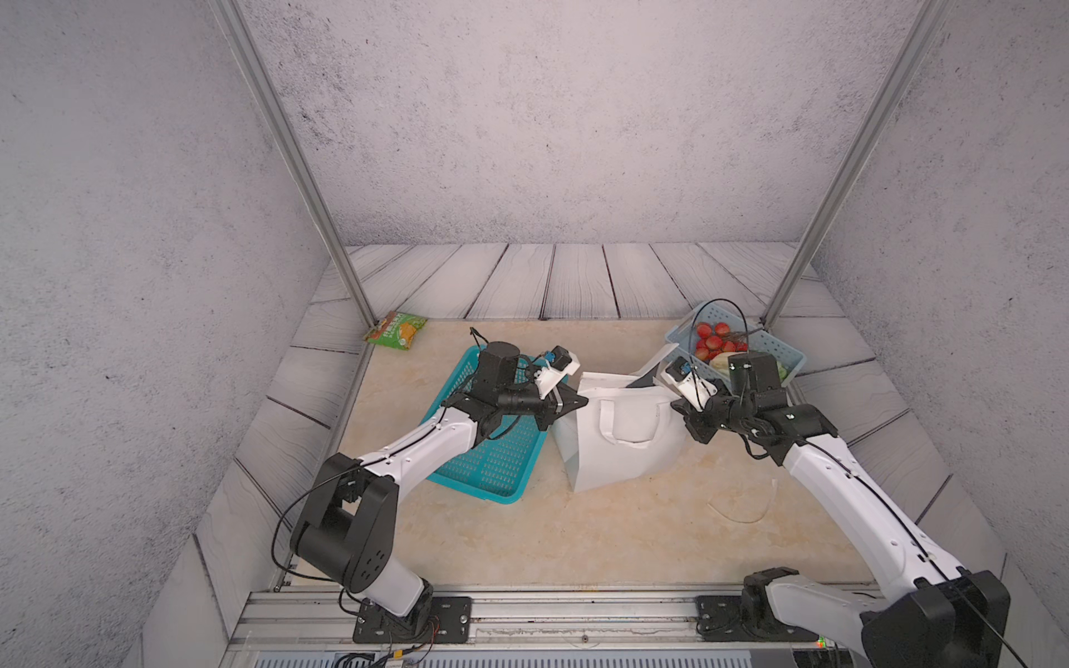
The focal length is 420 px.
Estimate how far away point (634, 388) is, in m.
0.789
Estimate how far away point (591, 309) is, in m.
1.250
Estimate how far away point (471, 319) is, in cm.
127.1
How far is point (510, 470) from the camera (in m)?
0.941
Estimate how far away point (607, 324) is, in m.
1.235
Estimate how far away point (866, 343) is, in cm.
90.2
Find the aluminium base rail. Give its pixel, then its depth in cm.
(599, 616), 76.1 cm
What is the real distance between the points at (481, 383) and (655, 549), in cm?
49.0
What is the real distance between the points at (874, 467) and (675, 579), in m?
0.489
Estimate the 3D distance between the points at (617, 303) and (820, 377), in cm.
55.2
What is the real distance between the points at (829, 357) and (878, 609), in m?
0.699
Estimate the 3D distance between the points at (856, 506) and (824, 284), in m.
0.745
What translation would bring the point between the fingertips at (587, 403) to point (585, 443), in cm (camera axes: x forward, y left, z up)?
2.4, 0.2, -8.2
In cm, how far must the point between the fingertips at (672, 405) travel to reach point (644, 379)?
8.7
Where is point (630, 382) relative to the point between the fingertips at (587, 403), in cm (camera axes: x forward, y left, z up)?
-1.5, -7.8, 4.0
